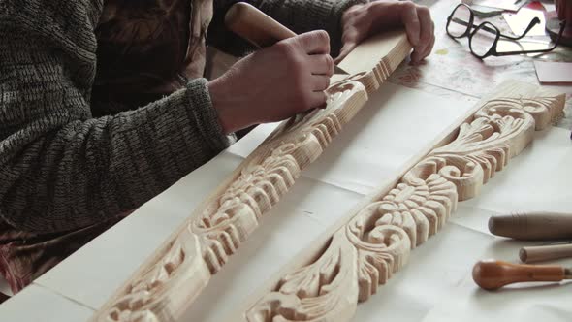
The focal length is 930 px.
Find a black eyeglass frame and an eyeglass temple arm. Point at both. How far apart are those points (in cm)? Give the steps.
Black eyeglass frame: at (496, 33), depth ≈ 120.3 cm
Eyeglass temple arm: at (537, 50), depth ≈ 120.2 cm
Gap in the image plane ≈ 5.7 cm
Depth gap = 120.3 - 120.2 = 0.1 cm
Total distance = √(gap in the image plane² + depth gap²) = √(5.7² + 0.1²) = 5.7 cm
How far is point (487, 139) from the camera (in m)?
0.986
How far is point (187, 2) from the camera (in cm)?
107.2
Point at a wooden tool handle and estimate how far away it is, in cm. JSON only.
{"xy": [513, 273], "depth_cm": 82.5}
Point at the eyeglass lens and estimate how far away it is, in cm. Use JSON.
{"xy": [483, 39], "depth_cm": 123.8}
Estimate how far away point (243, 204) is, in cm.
88.9
